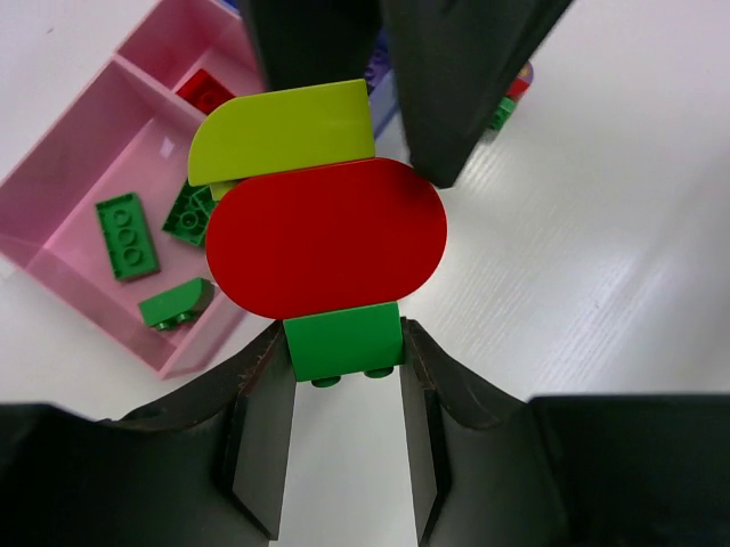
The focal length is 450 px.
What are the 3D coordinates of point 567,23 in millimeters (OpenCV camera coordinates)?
(175, -222, 392)

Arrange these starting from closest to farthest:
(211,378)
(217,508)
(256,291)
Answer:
(217,508)
(211,378)
(256,291)

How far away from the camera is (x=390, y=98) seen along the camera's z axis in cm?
33.0

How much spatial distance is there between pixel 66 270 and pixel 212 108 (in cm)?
16.7

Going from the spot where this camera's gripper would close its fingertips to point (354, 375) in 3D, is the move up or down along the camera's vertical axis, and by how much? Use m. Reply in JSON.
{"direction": "down", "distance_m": 0.059}

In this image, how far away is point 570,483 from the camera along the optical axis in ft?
0.108

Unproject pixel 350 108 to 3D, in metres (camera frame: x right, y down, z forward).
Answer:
(-0.004, -0.039, 0.106)

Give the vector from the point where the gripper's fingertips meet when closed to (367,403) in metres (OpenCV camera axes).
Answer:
(0.006, 0.080, 0.188)

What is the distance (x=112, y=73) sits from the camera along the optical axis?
0.307m

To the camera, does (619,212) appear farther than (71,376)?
Yes

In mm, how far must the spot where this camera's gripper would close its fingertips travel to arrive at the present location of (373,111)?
213

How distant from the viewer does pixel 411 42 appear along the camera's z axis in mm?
94

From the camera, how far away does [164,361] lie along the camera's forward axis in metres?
0.293

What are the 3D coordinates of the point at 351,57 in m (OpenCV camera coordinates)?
(-0.007, -0.086, 0.176)

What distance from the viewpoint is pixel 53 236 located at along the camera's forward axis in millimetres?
351

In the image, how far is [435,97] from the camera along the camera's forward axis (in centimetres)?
9.5

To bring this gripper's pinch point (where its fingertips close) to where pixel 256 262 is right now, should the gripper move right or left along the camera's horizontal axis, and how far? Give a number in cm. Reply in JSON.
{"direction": "left", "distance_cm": 2.2}

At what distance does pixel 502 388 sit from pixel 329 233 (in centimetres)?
27.1

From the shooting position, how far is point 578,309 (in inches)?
13.83

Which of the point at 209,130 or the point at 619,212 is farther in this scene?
the point at 619,212

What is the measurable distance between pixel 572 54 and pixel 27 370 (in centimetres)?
51.3

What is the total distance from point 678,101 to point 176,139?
42.6cm

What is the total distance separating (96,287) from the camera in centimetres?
34.4

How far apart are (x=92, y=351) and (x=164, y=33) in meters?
0.246

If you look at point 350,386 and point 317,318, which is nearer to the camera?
point 317,318

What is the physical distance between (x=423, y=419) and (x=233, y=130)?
7.9cm

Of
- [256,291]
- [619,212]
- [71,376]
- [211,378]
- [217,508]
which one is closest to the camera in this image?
[217,508]
